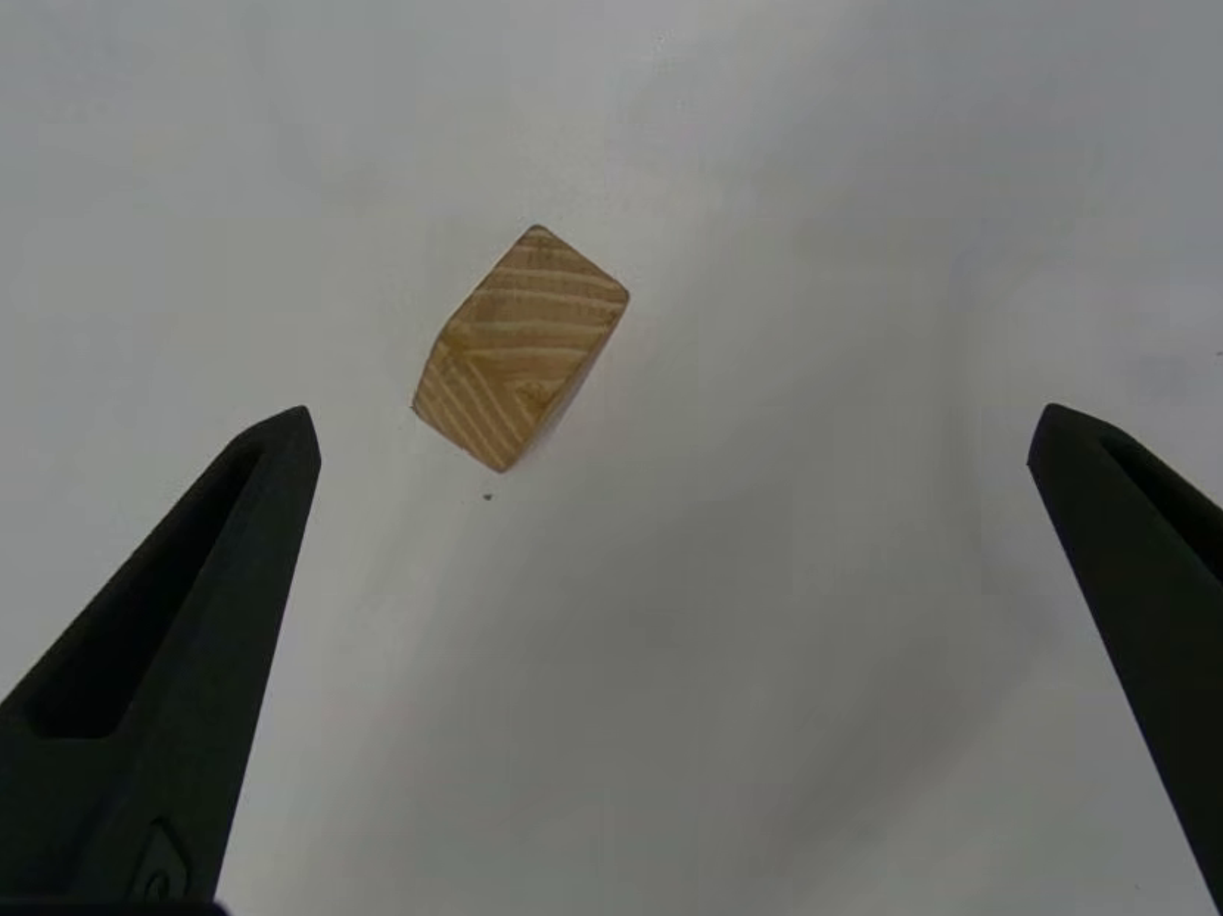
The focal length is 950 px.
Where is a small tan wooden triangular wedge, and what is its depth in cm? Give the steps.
Position in the image: (522, 337)
Opposite edges: (449, 438), (584, 257)
Span in pixels = sqrt((584 - 449)^2 + (438 - 257)^2) = 226 px
Physical span: about 4.6 cm
Distance from the camera = focal length * physical span / span in pixels = 950 * 4.6 / 226 = 19.3 cm
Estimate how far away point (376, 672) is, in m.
0.221
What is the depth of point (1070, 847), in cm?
21.4
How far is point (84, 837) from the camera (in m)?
0.065
